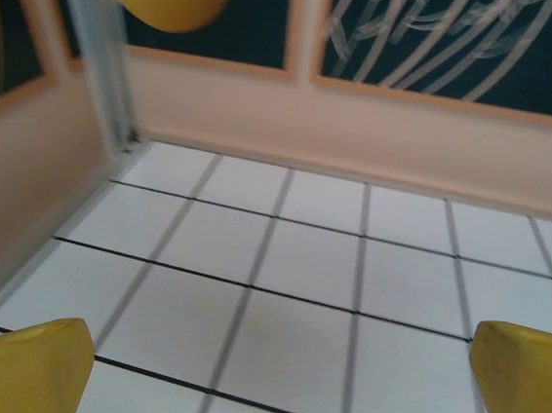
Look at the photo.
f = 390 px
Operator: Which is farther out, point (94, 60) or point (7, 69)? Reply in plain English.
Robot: Out of point (94, 60) and point (7, 69), the one further from the camera is point (94, 60).
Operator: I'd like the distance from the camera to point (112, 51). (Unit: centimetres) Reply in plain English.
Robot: The depth at point (112, 51) is 49.2 cm.
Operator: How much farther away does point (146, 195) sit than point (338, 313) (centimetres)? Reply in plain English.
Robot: How much farther point (146, 195) is than point (338, 313) from the camera: 10.3 cm.
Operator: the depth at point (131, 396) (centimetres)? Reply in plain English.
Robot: The camera is separated from point (131, 396) by 28.1 cm.
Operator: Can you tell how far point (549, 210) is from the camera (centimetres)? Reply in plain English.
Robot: From the look of it, point (549, 210) is 48.5 cm from the camera.
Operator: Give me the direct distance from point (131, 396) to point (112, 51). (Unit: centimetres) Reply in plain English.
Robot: The distance from point (131, 396) to point (112, 51) is 41.4 cm.
